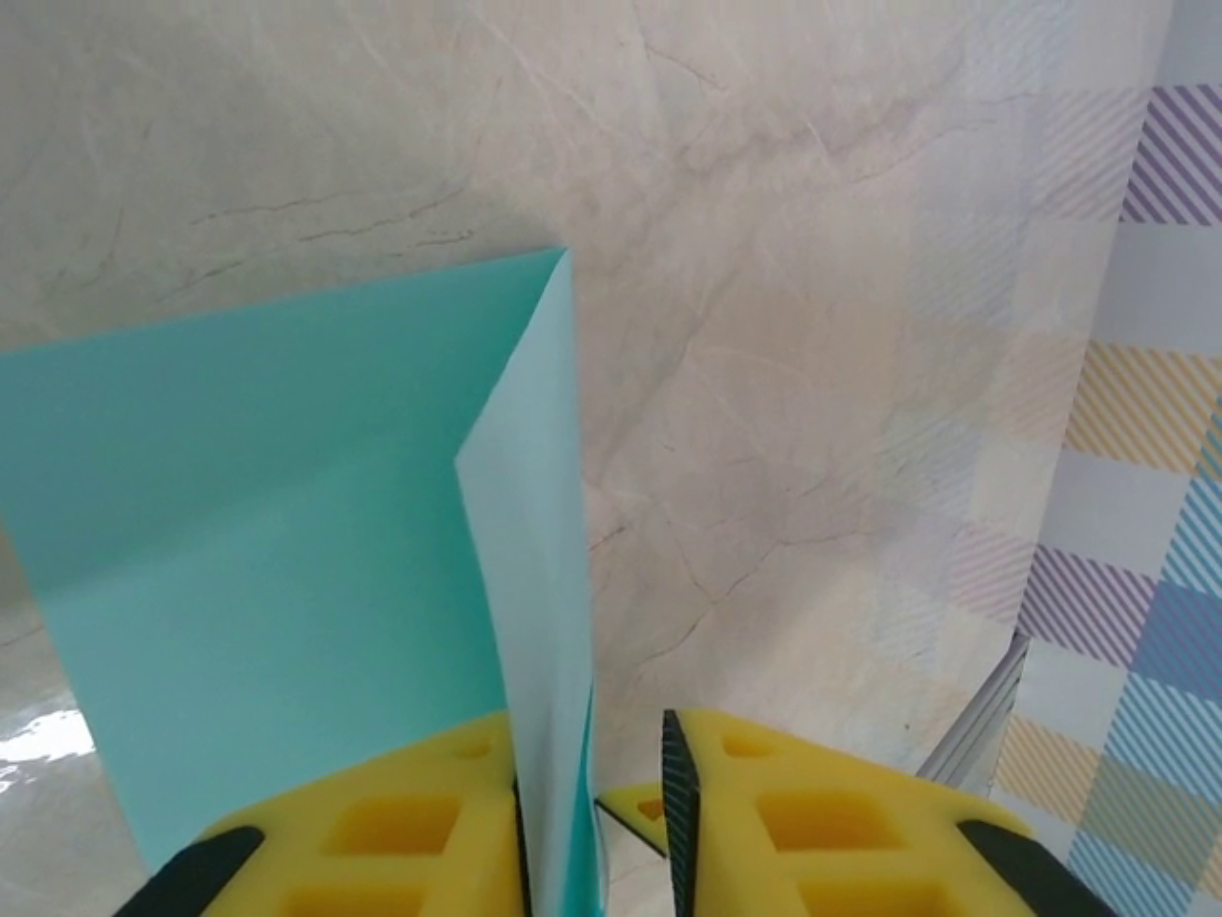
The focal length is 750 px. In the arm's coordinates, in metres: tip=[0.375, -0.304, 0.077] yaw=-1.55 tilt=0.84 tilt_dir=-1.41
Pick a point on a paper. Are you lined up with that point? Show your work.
Paper: at (235, 514)
Where the gripper would land if lowered straight down: (359, 593)
Offset right in the image: about -0.018 m
Offset up in the image: about 0.020 m
Image right, in the arm's axes = (cos(yaw), sin(yaw)) = (cos(-1.55), sin(-1.55)) = (0.021, -1.000)
Image up, in the arm's axes = (-sin(yaw), cos(yaw)) = (1.000, 0.021)
Move = offset right * image right + offset up * image up = -0.018 * (0.021, -1.000) + 0.020 * (1.000, 0.021) = (0.020, 0.018) m
New position = tip + move = (0.375, -0.304) + (0.020, 0.018) = (0.395, -0.286) m
Distance to move = sqrt(0.020^2 + 0.018^2) = 0.027 m
Lined up (within 0.02 m)? 0.027 >= 0.02, so no
